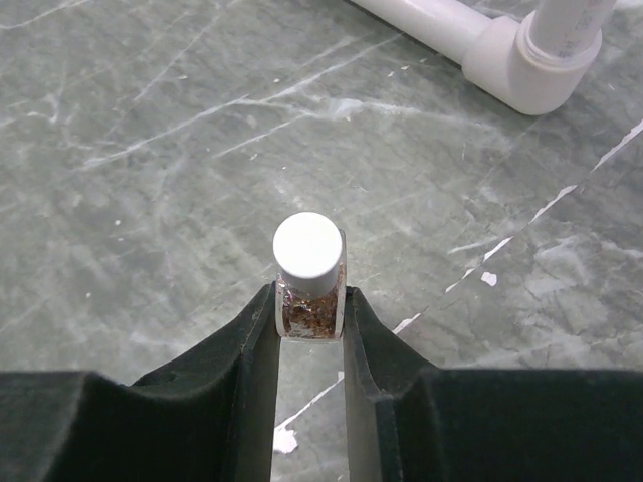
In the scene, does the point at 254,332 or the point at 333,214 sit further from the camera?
the point at 333,214

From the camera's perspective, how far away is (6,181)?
11.12 inches

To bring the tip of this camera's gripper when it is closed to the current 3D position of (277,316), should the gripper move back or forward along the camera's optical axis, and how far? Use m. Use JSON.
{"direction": "back", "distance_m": 0.026}

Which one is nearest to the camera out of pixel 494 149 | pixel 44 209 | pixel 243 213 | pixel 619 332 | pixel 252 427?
pixel 252 427

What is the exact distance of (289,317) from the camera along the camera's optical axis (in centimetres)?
12.3

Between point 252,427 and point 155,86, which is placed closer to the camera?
point 252,427

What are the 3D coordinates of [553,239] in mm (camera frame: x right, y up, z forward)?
(111, 1, 206)

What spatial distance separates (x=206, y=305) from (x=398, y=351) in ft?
0.542

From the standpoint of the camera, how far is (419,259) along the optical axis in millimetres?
216

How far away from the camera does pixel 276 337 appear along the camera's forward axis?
12.6cm

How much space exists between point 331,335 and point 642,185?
17.7 cm

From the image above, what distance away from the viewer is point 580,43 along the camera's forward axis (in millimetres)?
167

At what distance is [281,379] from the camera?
216 mm

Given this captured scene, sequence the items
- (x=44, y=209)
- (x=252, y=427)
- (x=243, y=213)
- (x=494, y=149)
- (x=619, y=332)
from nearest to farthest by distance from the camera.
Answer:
1. (x=252, y=427)
2. (x=619, y=332)
3. (x=494, y=149)
4. (x=243, y=213)
5. (x=44, y=209)

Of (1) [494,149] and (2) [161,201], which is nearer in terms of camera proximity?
(1) [494,149]

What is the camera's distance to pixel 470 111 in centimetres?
23.0

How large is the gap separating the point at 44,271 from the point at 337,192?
0.180m

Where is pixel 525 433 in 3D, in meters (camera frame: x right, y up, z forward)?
(0.014, -0.013, 0.030)

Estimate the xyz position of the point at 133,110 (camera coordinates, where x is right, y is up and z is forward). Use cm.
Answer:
(-11.9, 8.2, 27.5)

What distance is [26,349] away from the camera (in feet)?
0.818

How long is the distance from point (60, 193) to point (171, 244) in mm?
87

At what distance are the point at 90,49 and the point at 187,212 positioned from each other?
0.481ft

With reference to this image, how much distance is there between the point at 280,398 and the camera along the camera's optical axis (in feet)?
0.702

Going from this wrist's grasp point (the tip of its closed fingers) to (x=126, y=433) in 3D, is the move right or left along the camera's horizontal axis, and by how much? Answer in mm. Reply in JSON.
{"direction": "left", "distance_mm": 16}

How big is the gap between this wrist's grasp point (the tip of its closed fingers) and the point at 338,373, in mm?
78

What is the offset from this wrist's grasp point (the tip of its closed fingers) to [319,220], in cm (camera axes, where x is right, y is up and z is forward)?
(0.3, 2.3, -5.2)

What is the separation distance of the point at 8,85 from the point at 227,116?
17.1 centimetres
